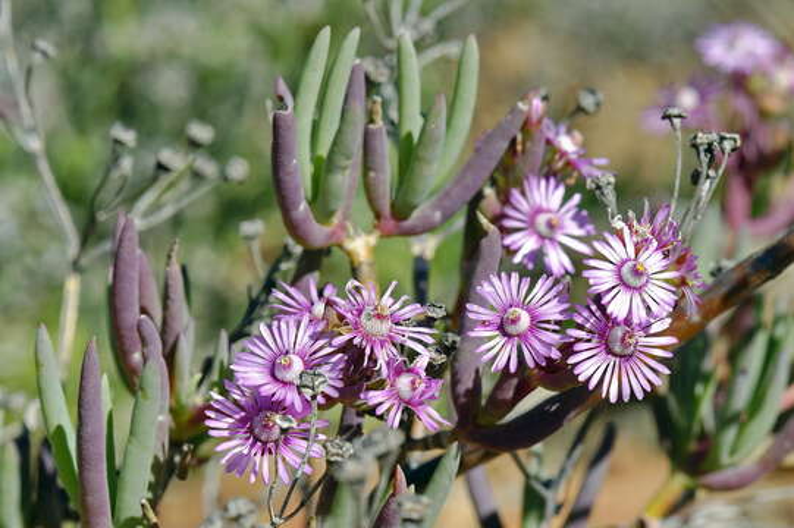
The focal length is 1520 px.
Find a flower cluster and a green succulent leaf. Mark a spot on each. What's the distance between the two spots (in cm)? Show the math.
Flower cluster: pixel (611, 273), depth ~ 22.1 cm
Green succulent leaf: pixel (56, 415), depth ~ 24.1 cm
Difference across the image ~ 8.8 cm
Depth difference = 24.1 - 22.1 = 2.0 cm
Total distance = sqrt(difference across the image**2 + depth difference**2) = sqrt(8.8**2 + 2.0**2) = 9.0 cm
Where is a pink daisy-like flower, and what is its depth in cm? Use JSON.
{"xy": [259, 434], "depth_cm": 22.4}
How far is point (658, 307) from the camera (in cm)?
22.0
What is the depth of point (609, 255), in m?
0.222
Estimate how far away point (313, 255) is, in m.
0.260
